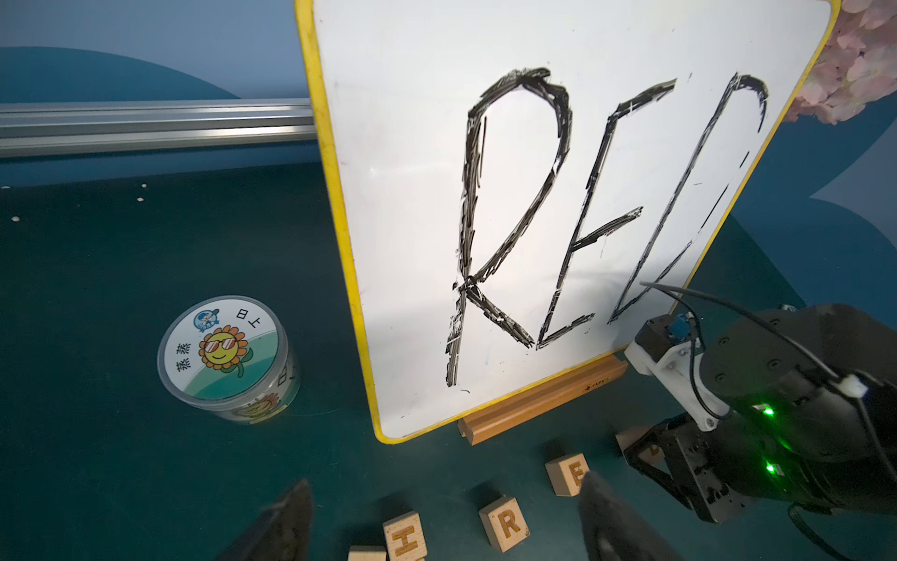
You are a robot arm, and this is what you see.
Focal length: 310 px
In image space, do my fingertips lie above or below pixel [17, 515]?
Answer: Above
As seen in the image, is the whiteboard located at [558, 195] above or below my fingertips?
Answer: Above
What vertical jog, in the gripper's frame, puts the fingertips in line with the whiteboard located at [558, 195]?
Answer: Up: 5.7 cm
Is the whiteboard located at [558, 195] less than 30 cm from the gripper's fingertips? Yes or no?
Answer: Yes
